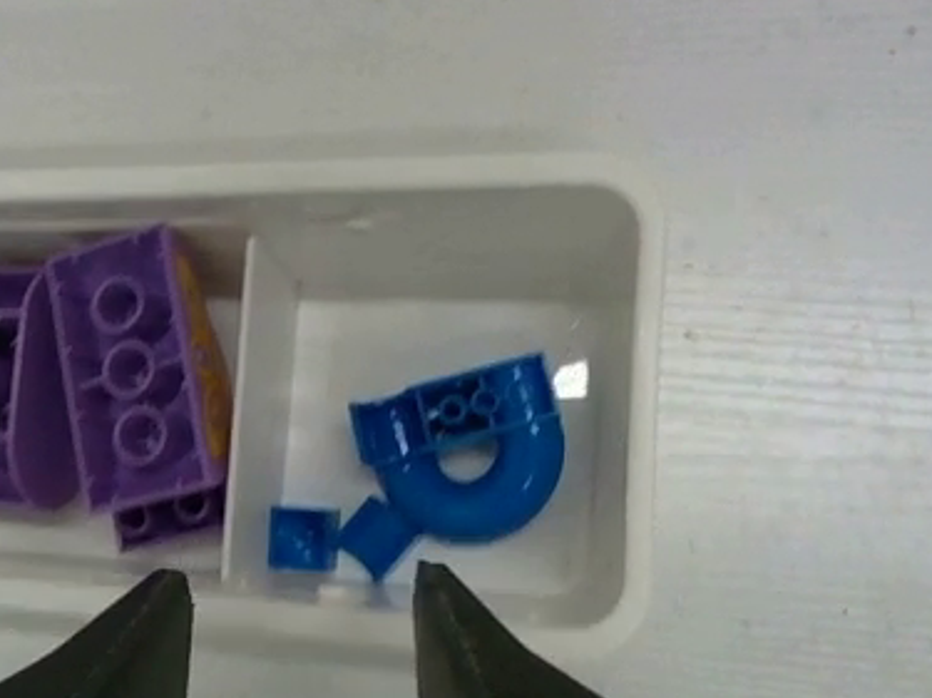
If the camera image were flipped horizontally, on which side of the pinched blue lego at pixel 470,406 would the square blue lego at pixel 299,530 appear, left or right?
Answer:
right
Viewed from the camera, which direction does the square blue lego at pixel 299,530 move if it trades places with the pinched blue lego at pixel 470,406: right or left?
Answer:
right
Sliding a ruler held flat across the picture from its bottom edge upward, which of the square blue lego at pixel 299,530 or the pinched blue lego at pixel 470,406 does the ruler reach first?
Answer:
the square blue lego
